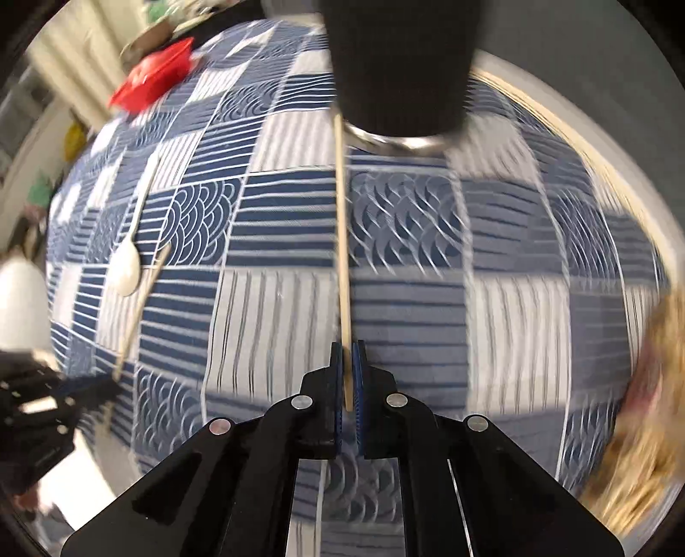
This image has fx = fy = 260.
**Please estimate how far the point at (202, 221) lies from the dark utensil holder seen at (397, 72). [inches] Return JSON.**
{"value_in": 6.4}

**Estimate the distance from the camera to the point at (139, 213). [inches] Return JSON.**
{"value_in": 7.2}

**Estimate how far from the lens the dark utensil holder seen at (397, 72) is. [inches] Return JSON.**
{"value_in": 4.2}

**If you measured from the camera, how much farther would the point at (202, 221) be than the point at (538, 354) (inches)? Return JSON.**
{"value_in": 2.2}

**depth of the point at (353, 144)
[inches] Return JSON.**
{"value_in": 6.7}

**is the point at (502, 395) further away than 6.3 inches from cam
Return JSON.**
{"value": false}

